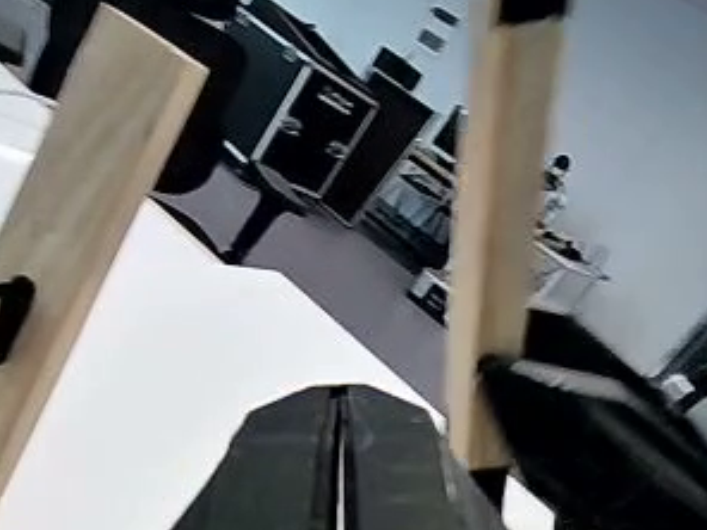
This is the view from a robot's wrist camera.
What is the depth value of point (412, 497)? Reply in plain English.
I'd say 0.068 m.

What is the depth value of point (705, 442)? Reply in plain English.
I'd say 0.208 m.

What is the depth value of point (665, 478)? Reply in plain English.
I'd say 0.181 m.

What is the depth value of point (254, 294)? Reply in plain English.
I'd say 0.787 m.

